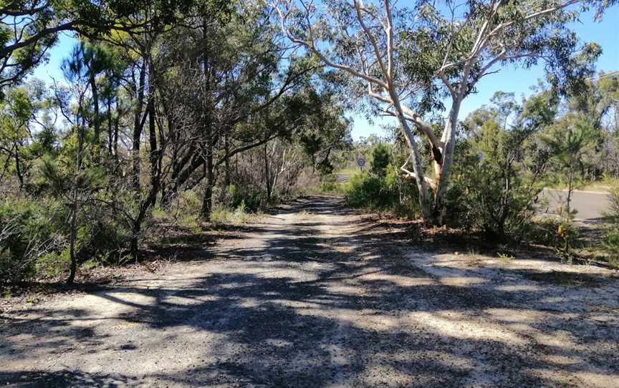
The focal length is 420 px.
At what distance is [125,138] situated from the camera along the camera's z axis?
57.9 ft

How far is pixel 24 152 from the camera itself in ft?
59.4

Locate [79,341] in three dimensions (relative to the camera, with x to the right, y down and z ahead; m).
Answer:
(-2.51, 1.62, 4.55)

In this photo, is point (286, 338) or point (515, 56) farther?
point (515, 56)

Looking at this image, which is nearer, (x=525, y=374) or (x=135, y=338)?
(x=525, y=374)

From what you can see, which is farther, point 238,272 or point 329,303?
point 238,272

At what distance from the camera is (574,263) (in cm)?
784

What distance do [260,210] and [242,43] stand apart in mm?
10607

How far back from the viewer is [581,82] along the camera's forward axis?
43.8ft

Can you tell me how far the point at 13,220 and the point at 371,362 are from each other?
20.5ft

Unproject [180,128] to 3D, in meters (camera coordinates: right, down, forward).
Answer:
(-2.95, -1.50, 9.55)

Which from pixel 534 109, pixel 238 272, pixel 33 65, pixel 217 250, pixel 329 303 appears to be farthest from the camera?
pixel 534 109

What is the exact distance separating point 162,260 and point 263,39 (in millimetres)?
10391

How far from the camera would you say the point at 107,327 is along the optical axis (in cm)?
500

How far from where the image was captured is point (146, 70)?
13.1 meters

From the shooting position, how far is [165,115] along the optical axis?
994cm

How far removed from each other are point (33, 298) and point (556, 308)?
7.32 metres

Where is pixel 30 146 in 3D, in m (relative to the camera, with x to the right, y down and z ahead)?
(-12.19, -2.08, 18.17)

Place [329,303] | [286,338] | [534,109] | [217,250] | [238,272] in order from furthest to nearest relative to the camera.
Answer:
1. [534,109]
2. [217,250]
3. [238,272]
4. [329,303]
5. [286,338]

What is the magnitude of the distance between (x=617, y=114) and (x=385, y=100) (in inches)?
1671

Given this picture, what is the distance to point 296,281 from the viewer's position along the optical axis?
7.29 metres

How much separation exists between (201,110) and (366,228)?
7.65 meters

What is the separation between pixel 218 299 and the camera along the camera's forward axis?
20.4 ft
